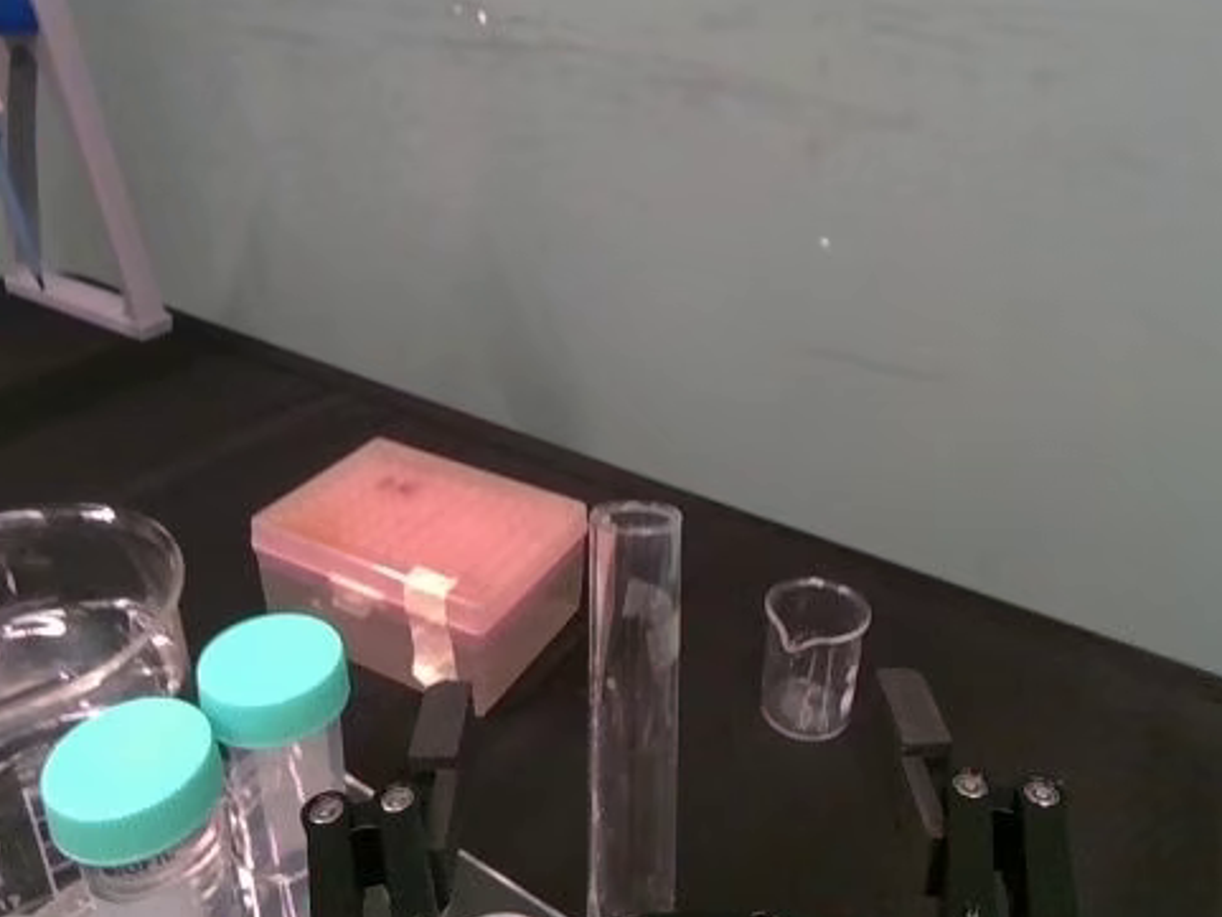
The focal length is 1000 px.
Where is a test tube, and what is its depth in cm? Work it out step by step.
Pixel: (633, 532)
Endpoints: (591, 712), (678, 712)
Size in the image = 678 - 591 = 87 px
Real size ≈ 1.7 cm
Depth = focal length * real size / size in the image = 1000 * 1.7 / 87 = 19.5 cm
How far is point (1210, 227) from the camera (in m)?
0.611
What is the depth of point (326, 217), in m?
1.045
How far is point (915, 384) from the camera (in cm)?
75.4
